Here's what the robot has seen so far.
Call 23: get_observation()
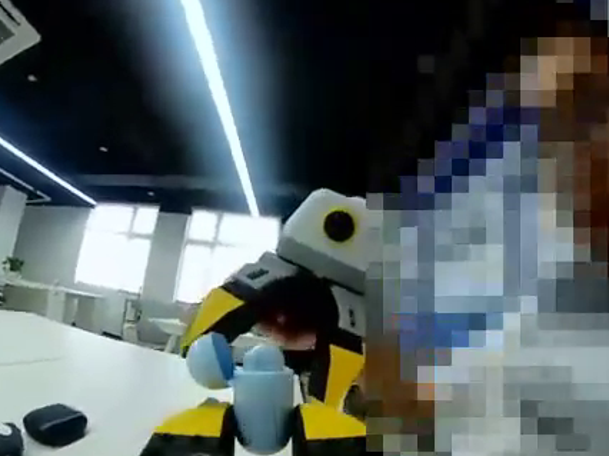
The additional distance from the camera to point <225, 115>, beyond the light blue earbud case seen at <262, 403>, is 231 cm.
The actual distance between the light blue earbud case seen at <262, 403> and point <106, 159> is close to 421 cm.
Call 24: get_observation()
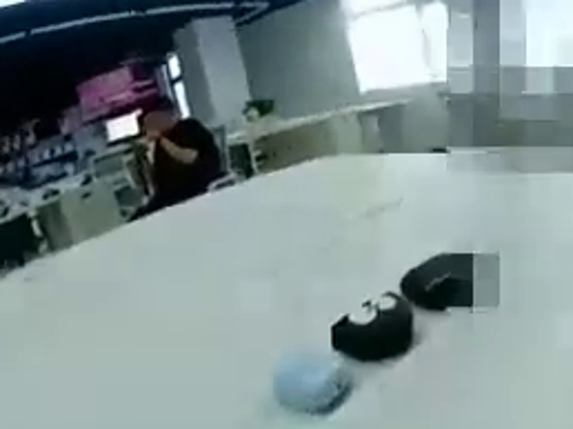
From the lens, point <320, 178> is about 111 cm away.
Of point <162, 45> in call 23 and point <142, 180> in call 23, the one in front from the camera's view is point <162, 45> in call 23.
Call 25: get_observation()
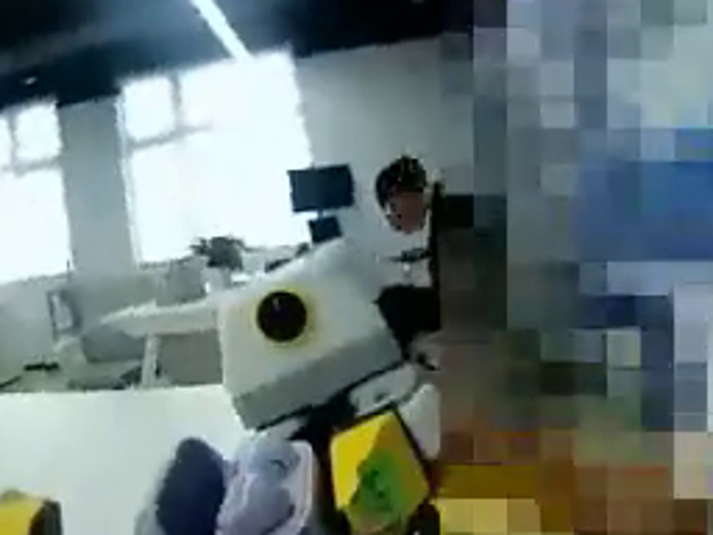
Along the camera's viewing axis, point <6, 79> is 379 cm out.
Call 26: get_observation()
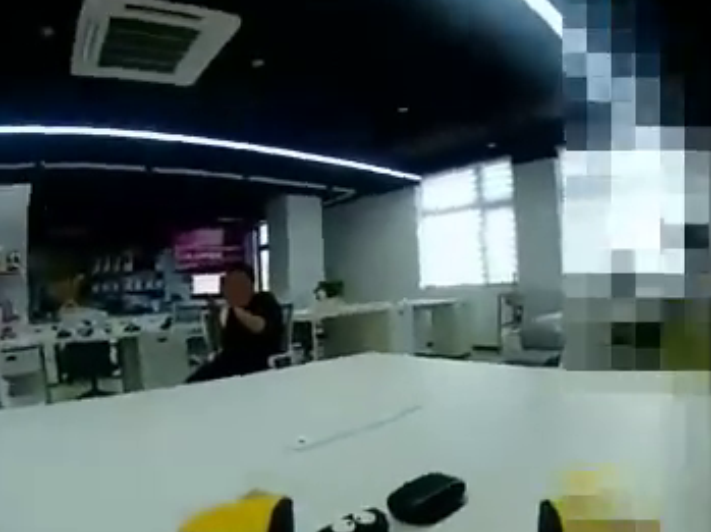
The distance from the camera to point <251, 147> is 431 cm.
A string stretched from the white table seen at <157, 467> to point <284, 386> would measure 53 cm.
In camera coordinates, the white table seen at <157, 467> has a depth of 53 cm.
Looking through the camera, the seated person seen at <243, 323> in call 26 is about 278 cm away.
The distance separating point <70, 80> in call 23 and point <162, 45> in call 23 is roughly 102 cm.
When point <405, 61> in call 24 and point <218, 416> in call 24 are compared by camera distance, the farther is point <405, 61> in call 24.
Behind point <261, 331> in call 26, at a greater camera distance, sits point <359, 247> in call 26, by 362 cm.
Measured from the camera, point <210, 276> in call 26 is 329 cm away.
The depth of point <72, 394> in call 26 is 295 cm.
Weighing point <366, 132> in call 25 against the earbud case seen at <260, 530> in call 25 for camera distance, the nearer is the earbud case seen at <260, 530> in call 25.
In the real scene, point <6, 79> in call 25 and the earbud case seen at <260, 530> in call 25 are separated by 478 cm, point to point.
